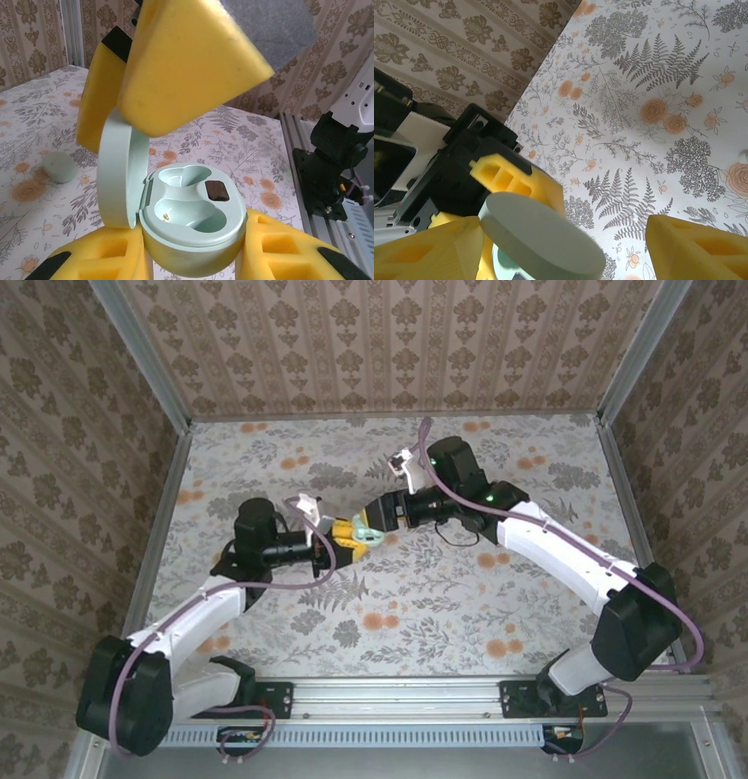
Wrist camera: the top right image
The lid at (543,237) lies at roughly 3.6 inches from the camera.
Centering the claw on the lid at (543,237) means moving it 0.3 inches left and 0.1 inches down.
